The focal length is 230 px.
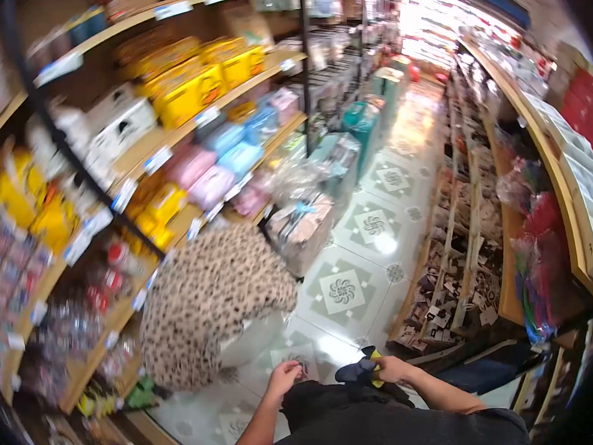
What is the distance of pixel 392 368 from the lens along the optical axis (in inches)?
16.42

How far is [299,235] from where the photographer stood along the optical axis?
1.09 metres

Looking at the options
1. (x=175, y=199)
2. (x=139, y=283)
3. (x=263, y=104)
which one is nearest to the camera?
(x=139, y=283)

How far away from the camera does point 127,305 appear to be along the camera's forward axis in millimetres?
581

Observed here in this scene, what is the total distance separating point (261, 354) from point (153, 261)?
2.914ft

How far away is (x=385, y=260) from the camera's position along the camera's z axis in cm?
151.0

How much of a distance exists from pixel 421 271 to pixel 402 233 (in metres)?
0.34

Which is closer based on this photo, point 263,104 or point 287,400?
point 287,400

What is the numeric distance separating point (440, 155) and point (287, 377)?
215.7 cm

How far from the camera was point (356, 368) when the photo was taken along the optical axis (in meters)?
0.48

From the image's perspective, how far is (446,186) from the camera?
1472mm

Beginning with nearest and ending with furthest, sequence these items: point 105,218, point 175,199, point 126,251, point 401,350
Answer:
point 105,218, point 126,251, point 175,199, point 401,350

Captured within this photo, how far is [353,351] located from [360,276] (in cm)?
50.3

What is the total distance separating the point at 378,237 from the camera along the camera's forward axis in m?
1.58

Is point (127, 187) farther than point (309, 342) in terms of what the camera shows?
No

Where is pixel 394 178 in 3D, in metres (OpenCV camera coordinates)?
(0.871, -0.373, 1.858)

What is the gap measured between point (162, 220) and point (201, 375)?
560 mm

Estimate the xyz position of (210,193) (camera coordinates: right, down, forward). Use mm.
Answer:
(-300, -99, 753)

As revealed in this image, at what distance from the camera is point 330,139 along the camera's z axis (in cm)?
139.1

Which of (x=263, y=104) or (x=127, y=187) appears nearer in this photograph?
(x=127, y=187)

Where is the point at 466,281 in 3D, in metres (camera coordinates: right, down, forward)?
(0.675, 0.241, 0.690)

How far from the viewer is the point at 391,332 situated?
1.23 metres

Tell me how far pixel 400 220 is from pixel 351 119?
84.0 centimetres
